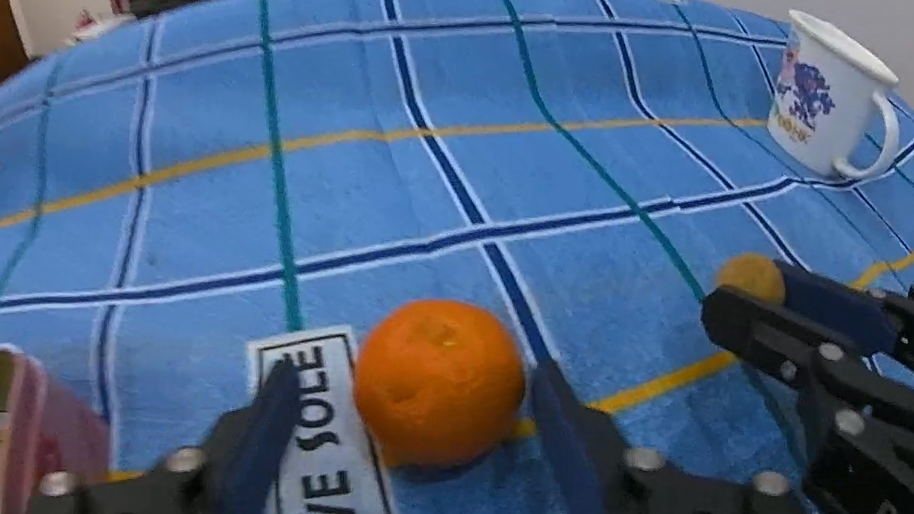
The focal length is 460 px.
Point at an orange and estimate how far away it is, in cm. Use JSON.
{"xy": [437, 367], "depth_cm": 11.1}
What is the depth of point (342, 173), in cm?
21.2
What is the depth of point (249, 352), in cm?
14.8
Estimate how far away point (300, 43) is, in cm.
24.6
